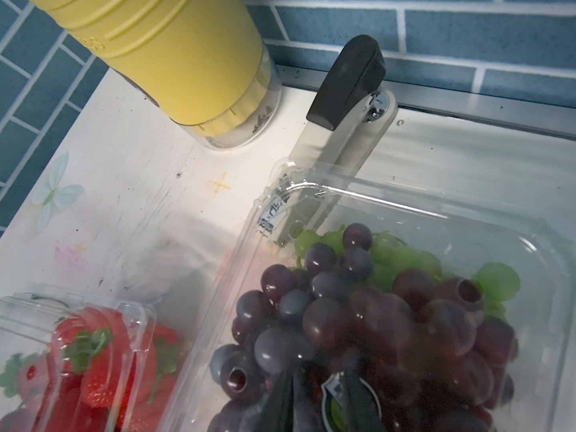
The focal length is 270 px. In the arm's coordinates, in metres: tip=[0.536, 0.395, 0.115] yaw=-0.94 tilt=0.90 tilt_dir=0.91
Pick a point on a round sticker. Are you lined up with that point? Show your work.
Round sticker: at (334, 402)
Going straight down, the gripper lands at: (316, 379)
Offset right in the picture ≈ 0.007 m
Offset up in the picture ≈ -0.007 m
Picture right, in the arm's axes = (cos(yaw), sin(yaw)) = (cos(-0.94), sin(-0.94)) = (0.590, -0.808)
Picture up, in the arm's axes = (-sin(yaw), cos(yaw)) = (0.808, 0.590)
Move = offset right × picture right + offset up × picture up = 0.007 × (0.590, -0.808) + (-0.007) × (0.808, 0.590) = (-0.002, -0.010) m
Target = tip + move = (0.536, 0.395) + (-0.002, -0.010) = (0.534, 0.385) m
Distance to move = √((-0.002)² + (-0.010)²) = 0.010 m
Lined up (within 0.02 m)? 0.010 < 0.02, so yes
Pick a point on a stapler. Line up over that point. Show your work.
Stapler: at (342, 118)
Going straight down, the gripper lands at: (316, 379)
Offset right in the picture ≈ 0.008 m
Offset up in the picture ≈ 0.145 m
Picture right, in the arm's axes = (cos(yaw), sin(yaw)) = (cos(-0.94), sin(-0.94)) = (0.590, -0.808)
Picture up, in the arm's axes = (-sin(yaw), cos(yaw)) = (0.808, 0.590)
Move = offset right × picture right + offset up × picture up = 0.008 × (0.590, -0.808) + 0.145 × (0.808, 0.590) = (0.122, 0.079) m
Target = tip + move = (0.536, 0.395) + (0.122, 0.079) = (0.658, 0.474) m
Distance to move = √(0.122² + 0.079²) = 0.145 m
Lined up to begin with (within 0.02 m)? 0.145 ≥ 0.02, so no
